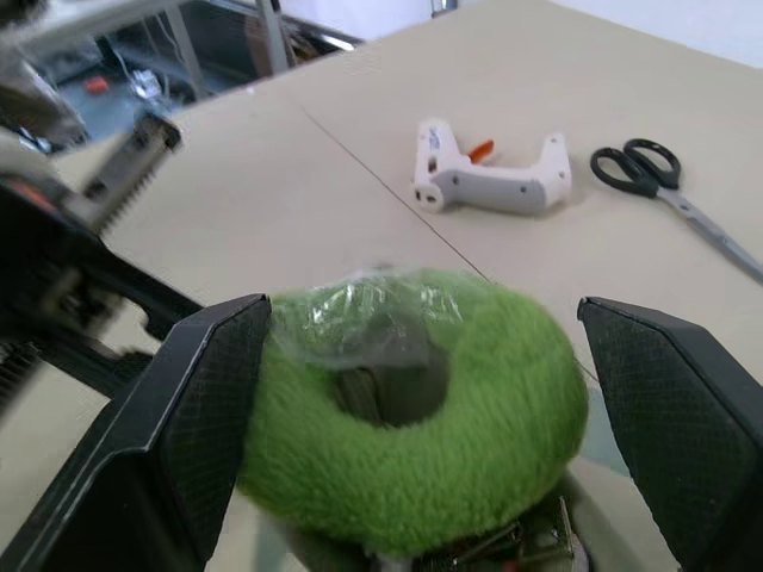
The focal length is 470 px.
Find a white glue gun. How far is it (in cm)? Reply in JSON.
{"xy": [448, 178], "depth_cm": 35.5}
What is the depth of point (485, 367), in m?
0.10
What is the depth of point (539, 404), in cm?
8.9
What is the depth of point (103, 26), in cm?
101.2
